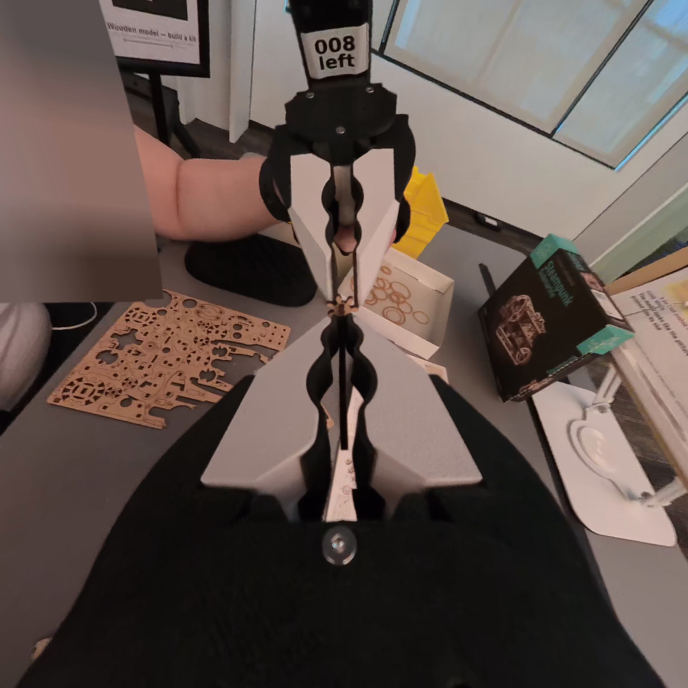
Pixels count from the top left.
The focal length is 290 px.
Give the 3D distance separating the spot at 555,509 and the spot at 483,84.
(1) 5.72 m
(2) 3.13 m
2

Estimate depth: the spot at 481,137.
(1) 2.41 m
(2) 1.18 m
1

Not the pixel distance, the real one: how far is the spot at 481,137 from the spot at 677,161?
(1) 1.55 m
(2) 2.29 m
(3) 1.05 m
(4) 3.39 m
1

Measure the spot at 605,265 to the spot at 634,513, straight line.
(1) 3.48 m
(2) 1.69 m
(3) 0.82 m
1

I'd like to know which is nearer the camera: the spot at 634,513 or the spot at 677,161.
(1) the spot at 634,513
(2) the spot at 677,161
1

